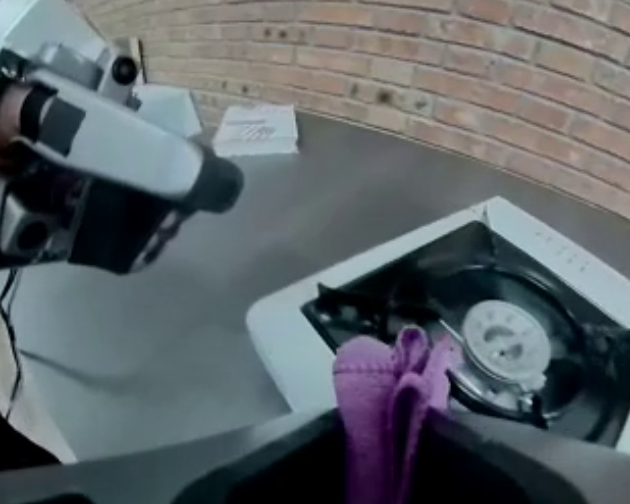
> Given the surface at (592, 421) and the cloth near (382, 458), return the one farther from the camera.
the surface at (592, 421)
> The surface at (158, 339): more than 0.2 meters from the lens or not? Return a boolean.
true
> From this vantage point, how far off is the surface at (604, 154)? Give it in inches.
around 17.6 inches
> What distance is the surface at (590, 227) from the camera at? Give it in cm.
around 44.0 centimeters
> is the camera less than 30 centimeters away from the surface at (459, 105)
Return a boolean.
false
